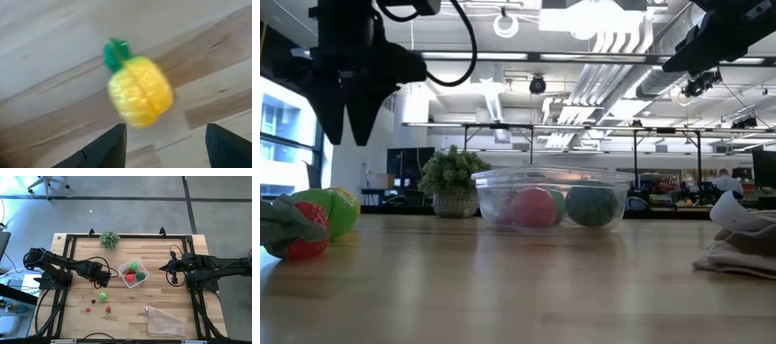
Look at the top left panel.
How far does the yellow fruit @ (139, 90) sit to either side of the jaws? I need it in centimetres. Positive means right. -2
